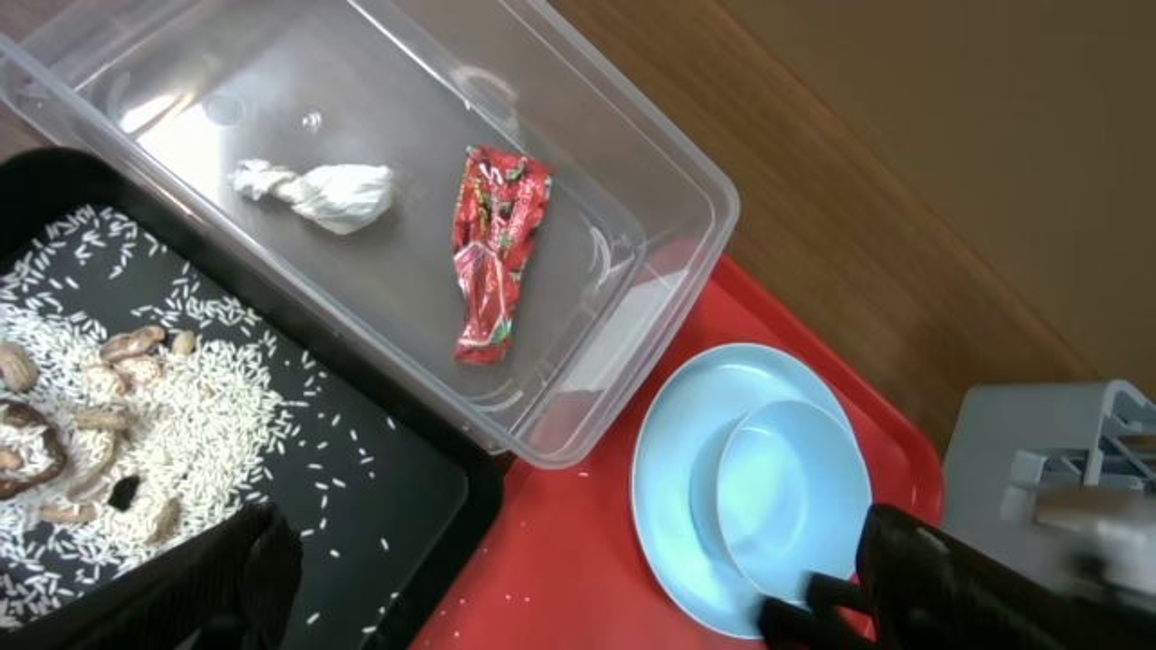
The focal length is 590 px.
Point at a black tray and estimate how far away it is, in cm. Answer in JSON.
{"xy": [427, 504], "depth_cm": 31.9}
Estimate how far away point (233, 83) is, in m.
0.328
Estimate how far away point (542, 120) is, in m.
0.368
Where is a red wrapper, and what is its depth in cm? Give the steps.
Position in the image: (503, 195)
Edge pixels: (454, 250), (523, 264)
Apparent span = sqrt((523 - 454)**2 + (264 - 250)**2) = 70 px
Physical span ~ 4.1 cm
Depth = focal length * physical span / apparent span = 590 * 4.1 / 70 = 34.6 cm
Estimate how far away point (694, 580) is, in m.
0.369
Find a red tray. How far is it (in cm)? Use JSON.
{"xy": [555, 587], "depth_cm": 33.6}
